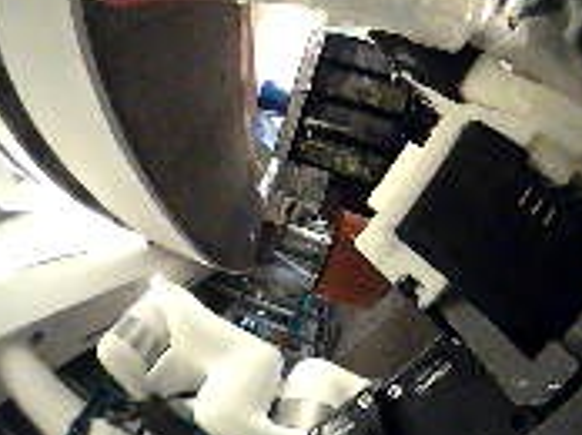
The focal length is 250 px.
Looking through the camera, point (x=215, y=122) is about 251 cm away.
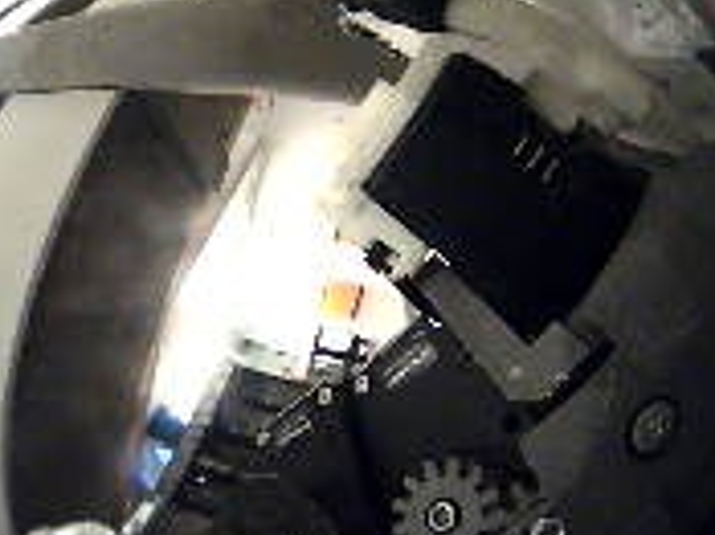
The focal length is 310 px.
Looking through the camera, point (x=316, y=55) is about 128 cm away.
